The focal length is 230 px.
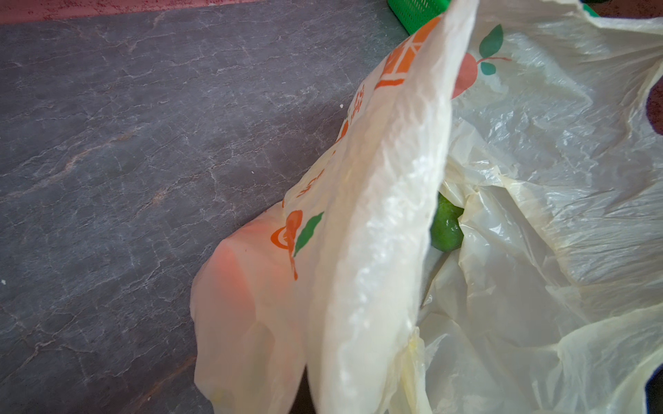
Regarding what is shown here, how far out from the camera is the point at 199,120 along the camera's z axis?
322mm

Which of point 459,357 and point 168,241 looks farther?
point 168,241

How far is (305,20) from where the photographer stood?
0.44 metres

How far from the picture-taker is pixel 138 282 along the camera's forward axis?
23.4 cm

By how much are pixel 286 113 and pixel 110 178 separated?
22.9 centimetres

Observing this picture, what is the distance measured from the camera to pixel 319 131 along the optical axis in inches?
13.38

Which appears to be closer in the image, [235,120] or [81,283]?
[81,283]

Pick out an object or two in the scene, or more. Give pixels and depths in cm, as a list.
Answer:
- green fruit (445, 226): 24.8 cm

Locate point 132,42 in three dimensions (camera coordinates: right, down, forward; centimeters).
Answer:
(-31.1, -24.2, 36.8)

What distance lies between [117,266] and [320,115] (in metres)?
0.30

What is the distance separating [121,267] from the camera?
238 mm

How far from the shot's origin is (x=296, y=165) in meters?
0.31

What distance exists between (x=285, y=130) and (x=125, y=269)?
0.24 metres

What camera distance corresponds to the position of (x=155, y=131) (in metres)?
0.31

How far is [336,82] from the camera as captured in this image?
1.264ft

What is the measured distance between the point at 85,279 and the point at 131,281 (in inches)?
1.67

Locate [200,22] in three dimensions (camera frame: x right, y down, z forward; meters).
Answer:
(-0.224, -0.299, 0.406)

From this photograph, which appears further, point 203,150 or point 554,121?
point 203,150
